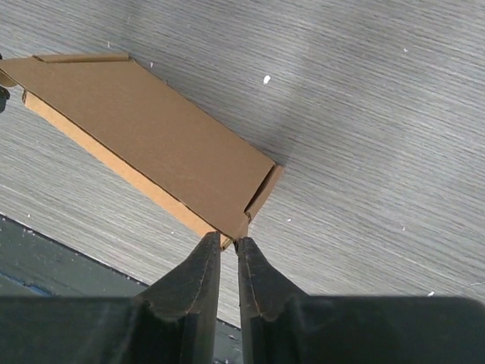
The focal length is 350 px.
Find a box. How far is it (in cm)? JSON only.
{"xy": [173, 151], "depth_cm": 17.1}
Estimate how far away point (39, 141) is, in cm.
27.7
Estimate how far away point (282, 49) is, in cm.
21.2
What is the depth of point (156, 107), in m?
0.196
